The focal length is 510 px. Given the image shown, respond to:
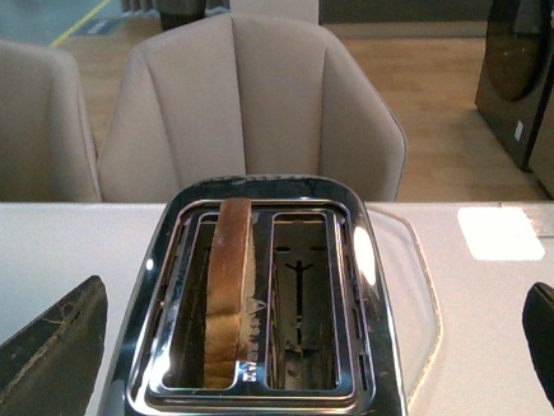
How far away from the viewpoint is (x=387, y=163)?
83.8 cm

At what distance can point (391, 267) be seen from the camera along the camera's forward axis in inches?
23.36

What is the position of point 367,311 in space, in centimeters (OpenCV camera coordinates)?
(5.2, 5.9, 29.3)

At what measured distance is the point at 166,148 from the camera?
32.67 inches

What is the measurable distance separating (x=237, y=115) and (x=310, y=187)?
0.514 meters

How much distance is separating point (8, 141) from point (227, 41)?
397 millimetres

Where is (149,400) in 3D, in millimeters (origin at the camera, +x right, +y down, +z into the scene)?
(-62, 93, 249)

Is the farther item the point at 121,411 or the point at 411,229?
the point at 411,229

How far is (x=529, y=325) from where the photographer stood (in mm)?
100

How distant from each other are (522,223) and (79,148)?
0.626 meters

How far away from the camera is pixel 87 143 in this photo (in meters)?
0.751

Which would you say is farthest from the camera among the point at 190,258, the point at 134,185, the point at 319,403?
the point at 134,185

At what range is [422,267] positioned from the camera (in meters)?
0.590

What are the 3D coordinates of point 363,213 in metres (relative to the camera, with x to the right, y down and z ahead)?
(0.062, 0.003, 0.368)

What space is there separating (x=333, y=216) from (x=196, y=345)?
0.429 feet

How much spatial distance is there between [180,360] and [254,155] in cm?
64.7

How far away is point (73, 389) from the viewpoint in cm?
8.7

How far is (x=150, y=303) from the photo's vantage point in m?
0.305

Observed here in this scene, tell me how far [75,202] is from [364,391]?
1.922 ft

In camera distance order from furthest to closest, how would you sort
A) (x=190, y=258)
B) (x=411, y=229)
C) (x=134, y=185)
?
(x=134, y=185) → (x=411, y=229) → (x=190, y=258)

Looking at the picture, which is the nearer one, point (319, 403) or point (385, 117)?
point (319, 403)

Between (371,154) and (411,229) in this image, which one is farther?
(371,154)

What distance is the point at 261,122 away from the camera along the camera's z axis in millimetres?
882
